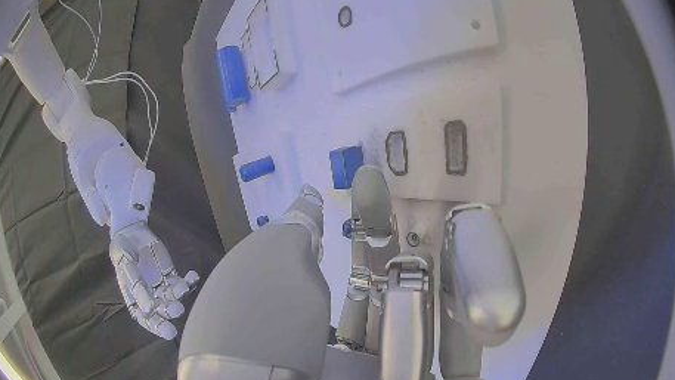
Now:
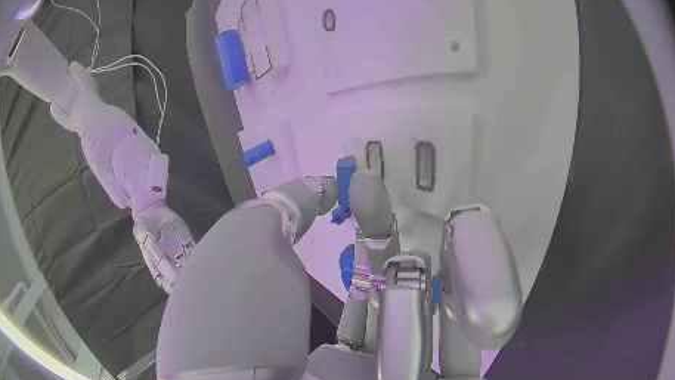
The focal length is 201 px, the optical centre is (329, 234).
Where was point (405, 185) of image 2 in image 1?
[432, 173]
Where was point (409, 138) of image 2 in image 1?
[437, 120]
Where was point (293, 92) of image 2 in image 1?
[298, 99]
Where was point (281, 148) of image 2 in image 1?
[282, 164]
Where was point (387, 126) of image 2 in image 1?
[410, 113]
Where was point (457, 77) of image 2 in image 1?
[479, 56]
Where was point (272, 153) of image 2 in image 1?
[271, 169]
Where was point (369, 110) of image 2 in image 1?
[388, 101]
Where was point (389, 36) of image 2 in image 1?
[410, 22]
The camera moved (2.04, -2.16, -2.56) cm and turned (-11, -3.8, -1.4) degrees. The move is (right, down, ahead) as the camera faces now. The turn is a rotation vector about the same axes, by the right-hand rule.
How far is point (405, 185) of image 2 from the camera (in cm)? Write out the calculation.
Match in image 1: (432, 173)
Lens distortion: too large to triangulate
Depth by eye ≈ 12.3 cm
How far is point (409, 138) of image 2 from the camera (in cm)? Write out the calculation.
Match in image 1: (437, 120)
Lens distortion: too large to triangulate
Depth by eye ≈ 10.7 cm
